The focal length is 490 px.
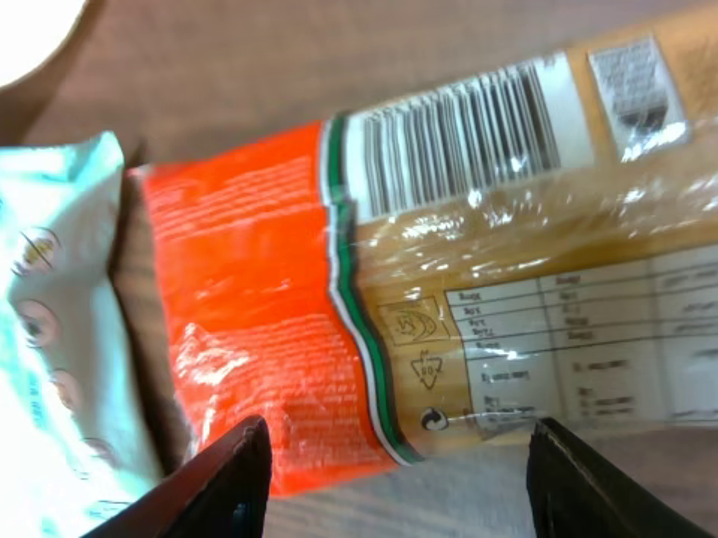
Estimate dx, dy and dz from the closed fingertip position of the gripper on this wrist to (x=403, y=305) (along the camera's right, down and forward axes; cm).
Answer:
(0.2, -2.7, 0.6)

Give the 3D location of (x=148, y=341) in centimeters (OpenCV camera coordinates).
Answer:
(-6.4, 2.2, 15.5)

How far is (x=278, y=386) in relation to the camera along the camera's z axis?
0.110 metres

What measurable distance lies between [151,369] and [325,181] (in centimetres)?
9.1

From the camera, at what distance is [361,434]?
10.7cm

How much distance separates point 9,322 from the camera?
13.3 cm

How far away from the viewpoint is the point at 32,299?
135 mm

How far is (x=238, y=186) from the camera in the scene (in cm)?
11.2

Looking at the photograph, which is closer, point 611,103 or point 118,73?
point 611,103

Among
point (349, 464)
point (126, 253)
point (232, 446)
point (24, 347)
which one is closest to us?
point (232, 446)

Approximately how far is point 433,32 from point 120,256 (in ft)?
0.374

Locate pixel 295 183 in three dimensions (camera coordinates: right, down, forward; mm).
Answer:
(-13, -19, 106)

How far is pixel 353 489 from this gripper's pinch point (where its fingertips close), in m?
0.050

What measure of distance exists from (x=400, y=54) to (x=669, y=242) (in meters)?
0.078

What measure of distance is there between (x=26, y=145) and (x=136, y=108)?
45 millimetres

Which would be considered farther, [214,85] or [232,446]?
[214,85]

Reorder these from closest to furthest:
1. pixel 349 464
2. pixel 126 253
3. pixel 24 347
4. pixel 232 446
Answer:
pixel 232 446
pixel 349 464
pixel 24 347
pixel 126 253

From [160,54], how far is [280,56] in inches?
1.55

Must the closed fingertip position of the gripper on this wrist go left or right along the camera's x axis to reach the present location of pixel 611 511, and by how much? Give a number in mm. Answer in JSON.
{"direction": "right", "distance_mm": 24}

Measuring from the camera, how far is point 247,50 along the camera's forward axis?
0.137 m

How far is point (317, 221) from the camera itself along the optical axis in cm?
10.3

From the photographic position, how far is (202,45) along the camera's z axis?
142mm

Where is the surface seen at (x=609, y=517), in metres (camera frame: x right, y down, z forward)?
(0.031, 0.031, 0.058)

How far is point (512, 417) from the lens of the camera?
0.098 meters

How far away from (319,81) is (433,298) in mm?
70

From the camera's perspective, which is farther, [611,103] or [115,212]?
[115,212]

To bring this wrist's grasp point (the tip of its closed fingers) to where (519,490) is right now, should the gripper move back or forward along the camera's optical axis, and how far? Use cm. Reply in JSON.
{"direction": "forward", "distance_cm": 2.5}
